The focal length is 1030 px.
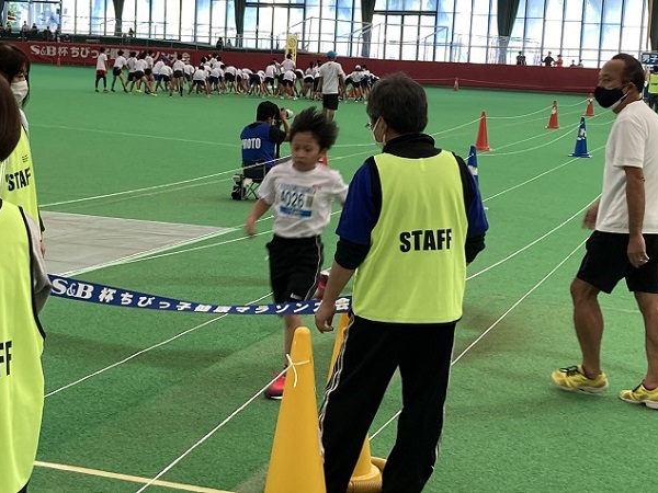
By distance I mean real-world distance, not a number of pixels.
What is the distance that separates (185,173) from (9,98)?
14.5 m

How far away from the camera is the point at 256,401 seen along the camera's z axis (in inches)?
237

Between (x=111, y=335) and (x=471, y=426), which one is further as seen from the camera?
(x=111, y=335)

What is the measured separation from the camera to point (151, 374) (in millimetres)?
6474

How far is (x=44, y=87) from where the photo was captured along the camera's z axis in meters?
37.2

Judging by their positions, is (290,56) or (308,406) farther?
(290,56)

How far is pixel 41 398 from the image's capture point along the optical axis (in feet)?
9.08

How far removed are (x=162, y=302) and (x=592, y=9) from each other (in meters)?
60.4

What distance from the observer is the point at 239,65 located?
52286 mm

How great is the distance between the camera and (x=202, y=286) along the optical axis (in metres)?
8.99

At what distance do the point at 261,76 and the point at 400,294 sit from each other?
37735 millimetres

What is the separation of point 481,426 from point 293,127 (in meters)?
2.05

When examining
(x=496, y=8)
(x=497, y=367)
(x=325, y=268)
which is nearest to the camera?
(x=497, y=367)

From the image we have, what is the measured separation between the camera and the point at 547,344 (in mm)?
7613

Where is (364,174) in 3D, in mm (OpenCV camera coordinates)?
(138, -278, 3994)

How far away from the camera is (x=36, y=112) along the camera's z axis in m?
26.7

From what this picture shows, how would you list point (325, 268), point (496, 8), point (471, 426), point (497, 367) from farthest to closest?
point (496, 8) → point (325, 268) → point (497, 367) → point (471, 426)

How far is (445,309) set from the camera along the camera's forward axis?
13.5 ft

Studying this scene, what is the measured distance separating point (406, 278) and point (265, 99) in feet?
119

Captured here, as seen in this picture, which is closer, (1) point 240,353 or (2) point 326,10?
(1) point 240,353

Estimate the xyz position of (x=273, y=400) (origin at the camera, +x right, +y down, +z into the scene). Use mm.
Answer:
(-325, 905, 6059)

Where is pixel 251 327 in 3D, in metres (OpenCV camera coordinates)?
(-0.58, 0.61, 7.75)

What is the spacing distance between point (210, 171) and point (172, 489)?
1280 cm
